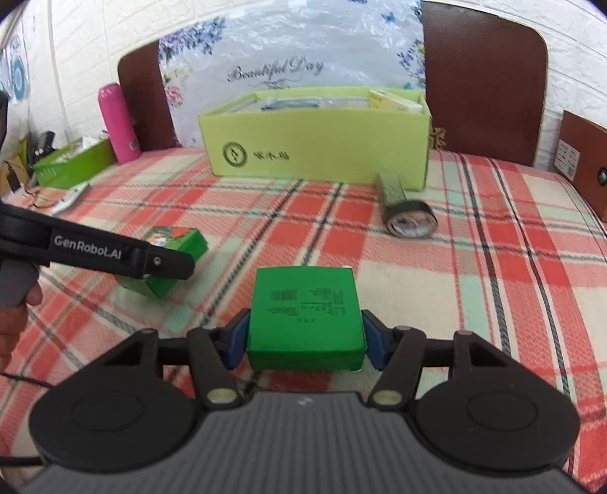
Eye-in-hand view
(1) If the robot picked up the light green carton at column 336, row 144, would it need to carry it left or right to reach the small olive box at column 180, row 239?
A: right B: left
Solution: B: left
(2) Imagine someone sliding the pink bottle over to the light green carton at column 336, row 144. Right or left, in the image?
A: right B: left
Solution: A: right
(3) When the pink bottle is moved to the plain green box at column 306, row 321, does it go right or left in the photo?
A: left B: right
Solution: B: right
(4) Compared with 24 mm, is the plain green box at column 306, row 321 narrower?
A: No B: Yes
Solution: A: No
(5) On the screen, to get to the light green carton at column 336, row 144, which vertical direction does the plain green box at column 306, row 321 need to take?
A: up B: down
Solution: A: up
